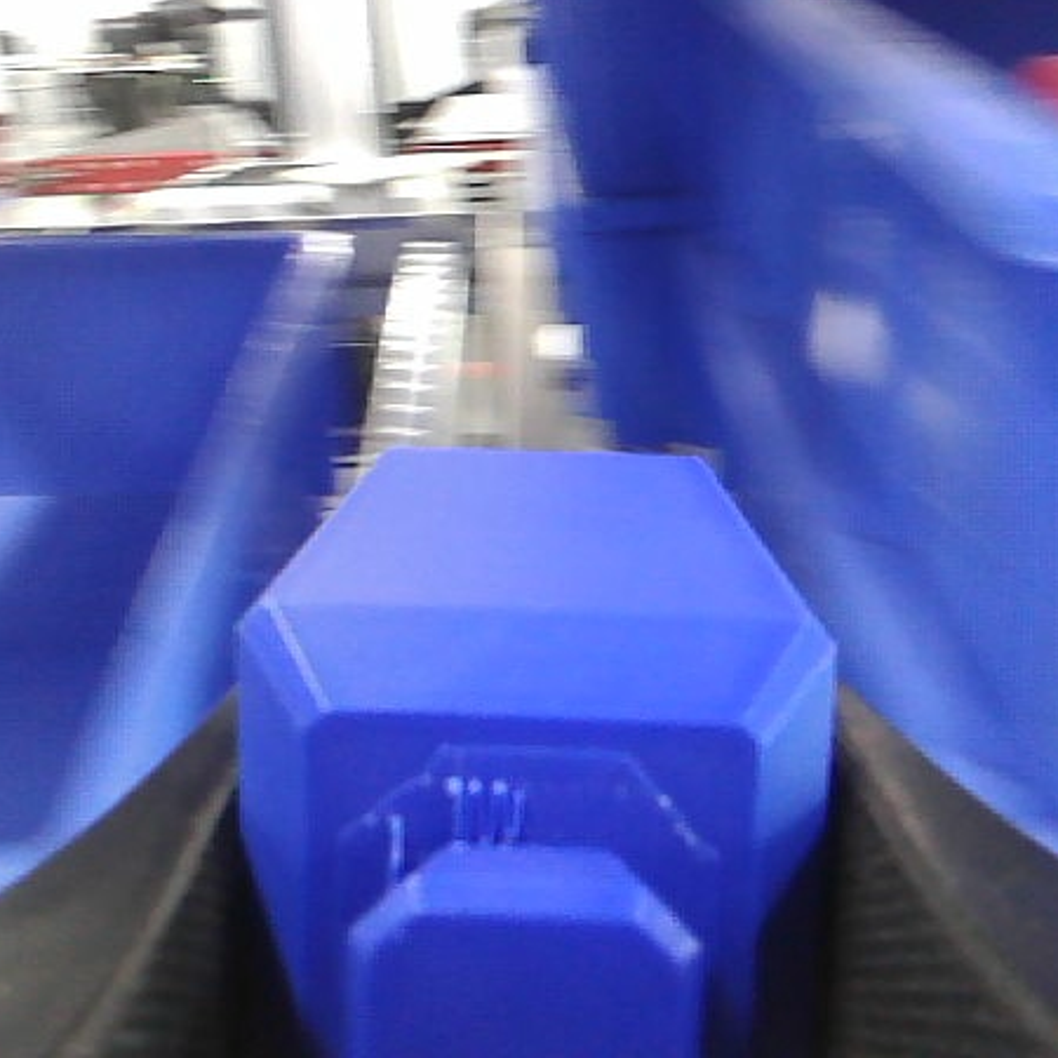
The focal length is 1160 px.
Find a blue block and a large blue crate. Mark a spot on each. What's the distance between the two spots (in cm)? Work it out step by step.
Blue block: pixel (523, 652), depth ≈ 8.6 cm
Large blue crate: pixel (52, 445), depth ≈ 71.7 cm
Difference in the image plane ≈ 29.1 cm
Depth difference = 71.7 - 8.6 = 63.1 cm
Distance = sqrt(difference in the image plane^2 + depth difference^2) = sqrt(29.1^2 + 63.1^2) = 69.5 cm
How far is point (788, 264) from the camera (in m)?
0.516
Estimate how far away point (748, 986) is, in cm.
8.6
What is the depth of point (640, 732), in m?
0.079
